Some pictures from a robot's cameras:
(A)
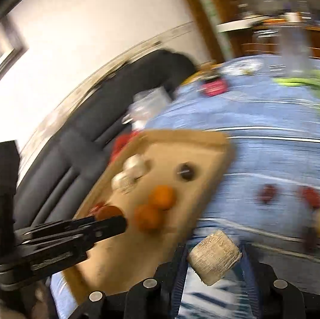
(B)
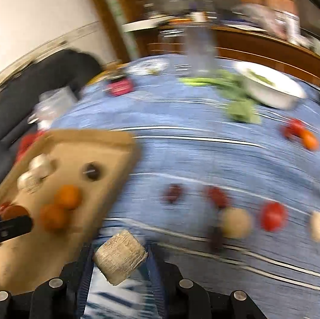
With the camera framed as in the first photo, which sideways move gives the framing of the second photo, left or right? Right
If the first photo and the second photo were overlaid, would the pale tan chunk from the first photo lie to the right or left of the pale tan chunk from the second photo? Right
